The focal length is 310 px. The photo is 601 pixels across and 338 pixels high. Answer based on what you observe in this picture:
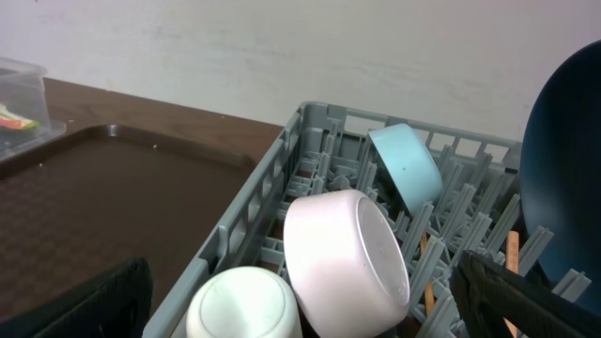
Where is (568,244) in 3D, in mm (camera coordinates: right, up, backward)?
(241, -68, -268)

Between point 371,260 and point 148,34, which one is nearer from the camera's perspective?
point 371,260

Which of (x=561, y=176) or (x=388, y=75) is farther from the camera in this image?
(x=388, y=75)

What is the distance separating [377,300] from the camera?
7.45 inches

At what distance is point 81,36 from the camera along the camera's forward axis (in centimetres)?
63.0

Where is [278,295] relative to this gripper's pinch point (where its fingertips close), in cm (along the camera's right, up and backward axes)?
(-1.1, -3.7, -7.6)

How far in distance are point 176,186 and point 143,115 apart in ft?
0.855

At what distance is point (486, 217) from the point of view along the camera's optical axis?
0.281 metres

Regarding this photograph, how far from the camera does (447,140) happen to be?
494 mm

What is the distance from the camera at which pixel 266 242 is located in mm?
326

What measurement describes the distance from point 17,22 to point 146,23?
0.310m

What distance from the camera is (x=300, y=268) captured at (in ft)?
0.634

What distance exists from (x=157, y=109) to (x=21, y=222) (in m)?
0.349

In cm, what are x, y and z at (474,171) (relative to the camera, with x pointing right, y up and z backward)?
(27.2, -0.6, -46.5)

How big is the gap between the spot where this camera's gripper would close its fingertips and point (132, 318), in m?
0.047

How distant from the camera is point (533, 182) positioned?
30.5 centimetres

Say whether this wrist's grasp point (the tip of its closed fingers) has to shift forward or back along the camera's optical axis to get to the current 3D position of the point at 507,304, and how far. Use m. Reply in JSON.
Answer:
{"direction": "back", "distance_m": 0.022}

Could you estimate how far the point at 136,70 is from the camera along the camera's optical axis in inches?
25.15

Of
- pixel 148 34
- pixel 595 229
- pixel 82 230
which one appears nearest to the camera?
pixel 595 229

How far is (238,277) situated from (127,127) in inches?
16.93

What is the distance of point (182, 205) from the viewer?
374mm

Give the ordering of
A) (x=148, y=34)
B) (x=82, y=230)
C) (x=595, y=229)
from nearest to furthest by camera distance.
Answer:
1. (x=595, y=229)
2. (x=82, y=230)
3. (x=148, y=34)

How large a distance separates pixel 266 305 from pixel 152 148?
0.395 meters

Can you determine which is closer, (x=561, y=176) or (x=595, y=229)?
(x=595, y=229)

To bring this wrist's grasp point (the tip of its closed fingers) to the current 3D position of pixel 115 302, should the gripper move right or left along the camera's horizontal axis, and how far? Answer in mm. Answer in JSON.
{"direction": "left", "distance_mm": 45}

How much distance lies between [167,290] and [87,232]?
121 millimetres

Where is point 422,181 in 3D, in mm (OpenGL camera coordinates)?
(134, -15, -329)
